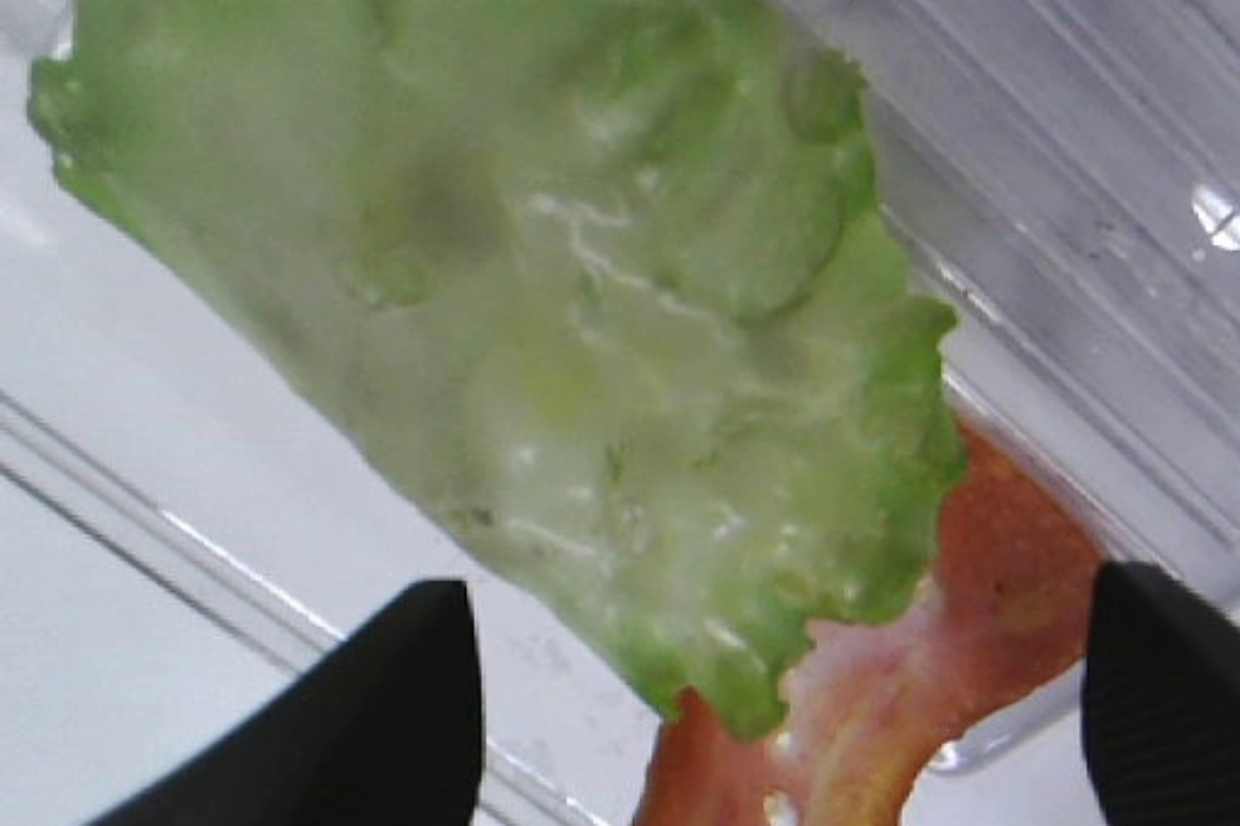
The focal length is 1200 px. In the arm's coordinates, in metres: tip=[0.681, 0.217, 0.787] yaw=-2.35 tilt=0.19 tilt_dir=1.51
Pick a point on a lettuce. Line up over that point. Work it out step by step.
Lettuce: at (514, 275)
Going straight down, the gripper lands at: (797, 533)
Gap right in the picture: about -0.031 m
Gap up in the picture: about 0.030 m
Picture right, in the arm's axes = (cos(yaw), sin(yaw)) = (cos(-2.35), sin(-2.35)) = (-0.703, -0.711)
Picture up, in the arm's axes = (-sin(yaw), cos(yaw)) = (0.711, -0.703)
Move = gap right * picture right + gap up * picture up = -0.031 * (-0.703, -0.711) + 0.030 * (0.711, -0.703) = (0.043, 0.001) m
Target = tip + move = (0.681, 0.217) + (0.043, 0.001) = (0.724, 0.218) m
Distance to move = sqrt(0.043^2 + 0.001^2) = 0.043 m
Lined up before the move (within 0.02 m)? 0.043 >= 0.02, so no
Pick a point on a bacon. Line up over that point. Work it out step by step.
Bacon: at (827, 785)
Going straight down, the gripper lands at: (797, 533)
Gap right in the picture: about 0.005 m
Gap up in the picture: about -0.057 m
Picture right, in the arm's axes = (cos(yaw), sin(yaw)) = (cos(-2.35), sin(-2.35)) = (-0.703, -0.711)
Picture up, in the arm's axes = (-sin(yaw), cos(yaw)) = (0.711, -0.703)
Move = gap right * picture right + gap up * picture up = 0.005 * (-0.703, -0.711) + (-0.057) * (0.711, -0.703) = (-0.044, 0.037) m
Target = tip + move = (0.681, 0.217) + (-0.044, 0.037) = (0.637, 0.254) m
Distance to move = sqrt((-0.044)^2 + 0.037^2) = 0.057 m
Lined up before the move (within 0.02 m)? 0.057 >= 0.02, so no
